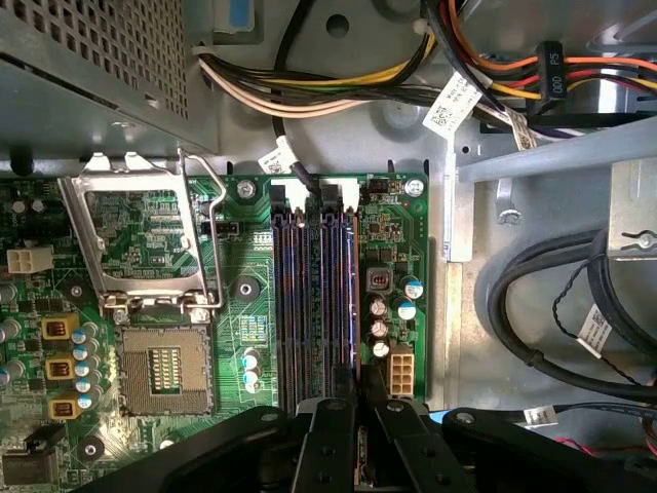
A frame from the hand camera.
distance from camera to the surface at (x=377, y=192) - 17.3 cm
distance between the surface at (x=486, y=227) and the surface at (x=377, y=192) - 5.8 cm
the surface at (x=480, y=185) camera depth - 18.7 cm
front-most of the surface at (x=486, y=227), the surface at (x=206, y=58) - the surface at (x=206, y=58)
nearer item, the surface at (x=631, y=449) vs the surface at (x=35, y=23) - the surface at (x=35, y=23)
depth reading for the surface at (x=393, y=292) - 17.7 cm
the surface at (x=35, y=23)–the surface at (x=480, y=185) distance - 17.0 cm
